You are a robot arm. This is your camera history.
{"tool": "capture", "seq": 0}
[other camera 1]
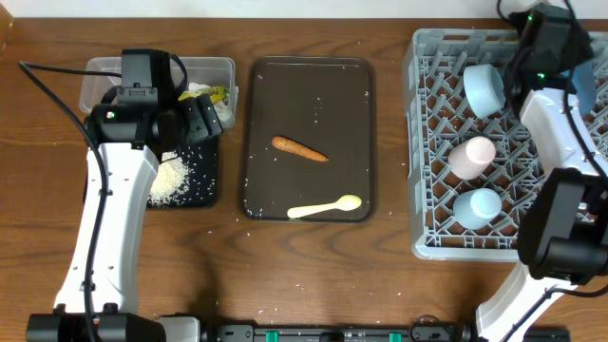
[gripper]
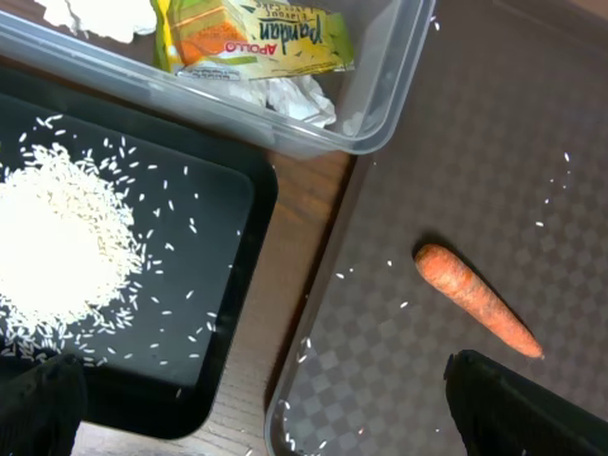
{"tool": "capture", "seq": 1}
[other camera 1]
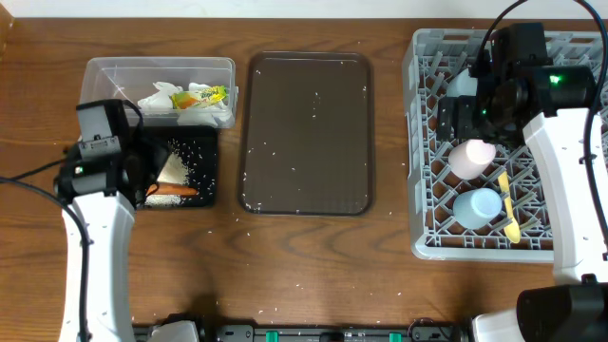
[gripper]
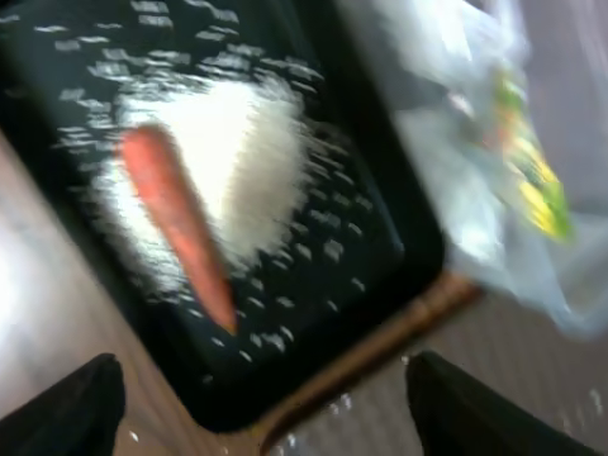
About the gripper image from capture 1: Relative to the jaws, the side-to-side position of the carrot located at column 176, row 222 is 2 inches left.
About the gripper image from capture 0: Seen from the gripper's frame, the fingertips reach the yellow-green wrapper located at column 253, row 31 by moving 0 inches left, 3 inches up and 8 inches forward.
